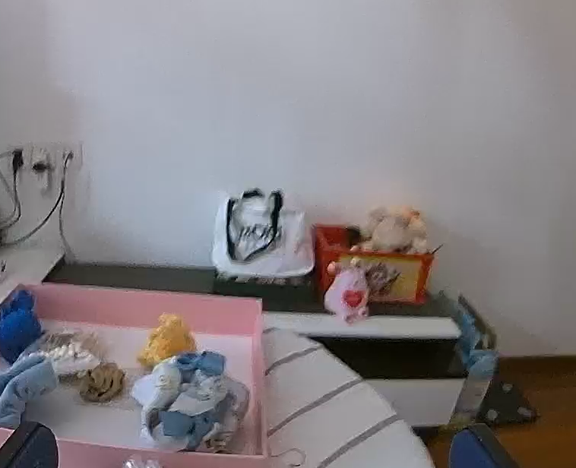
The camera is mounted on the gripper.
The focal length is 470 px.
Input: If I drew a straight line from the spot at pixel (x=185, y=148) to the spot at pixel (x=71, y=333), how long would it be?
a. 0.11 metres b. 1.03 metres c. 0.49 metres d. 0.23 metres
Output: b
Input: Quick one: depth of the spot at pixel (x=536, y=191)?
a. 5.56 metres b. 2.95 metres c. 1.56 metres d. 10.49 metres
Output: c
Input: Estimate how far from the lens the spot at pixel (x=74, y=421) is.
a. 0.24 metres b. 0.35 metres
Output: b
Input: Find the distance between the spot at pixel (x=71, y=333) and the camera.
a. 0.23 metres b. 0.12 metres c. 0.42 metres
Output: c
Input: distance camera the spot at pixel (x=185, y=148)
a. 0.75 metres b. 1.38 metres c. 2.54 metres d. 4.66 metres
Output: b
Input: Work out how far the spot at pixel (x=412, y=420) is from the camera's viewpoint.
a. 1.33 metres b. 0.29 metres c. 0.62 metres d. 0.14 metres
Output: a
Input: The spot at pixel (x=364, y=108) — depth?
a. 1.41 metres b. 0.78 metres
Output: a
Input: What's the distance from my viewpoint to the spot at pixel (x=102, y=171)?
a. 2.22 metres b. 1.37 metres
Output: b
